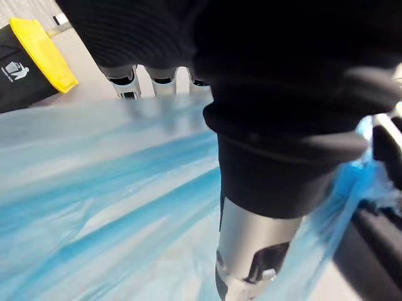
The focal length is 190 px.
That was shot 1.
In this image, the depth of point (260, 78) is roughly fifty-two millimetres.
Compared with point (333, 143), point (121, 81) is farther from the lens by seventy-two millimetres.
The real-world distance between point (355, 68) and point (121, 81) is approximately one hundred thirty millimetres.
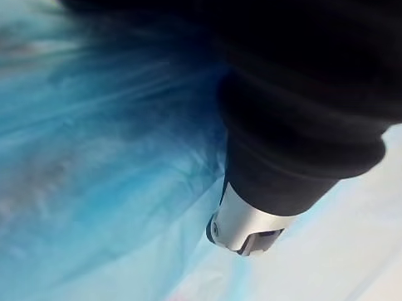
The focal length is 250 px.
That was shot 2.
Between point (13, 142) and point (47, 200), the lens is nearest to point (47, 200).
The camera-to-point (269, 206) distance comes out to one hundred twelve millimetres.
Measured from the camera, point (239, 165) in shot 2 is one hundred fifteen millimetres away.
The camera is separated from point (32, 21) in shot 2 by one hundred twenty-one millimetres.
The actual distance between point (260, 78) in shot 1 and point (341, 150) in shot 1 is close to thirty-five millimetres.
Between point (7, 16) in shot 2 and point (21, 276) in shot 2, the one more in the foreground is point (7, 16) in shot 2.
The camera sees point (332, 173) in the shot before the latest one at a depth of sixty-seven millimetres.
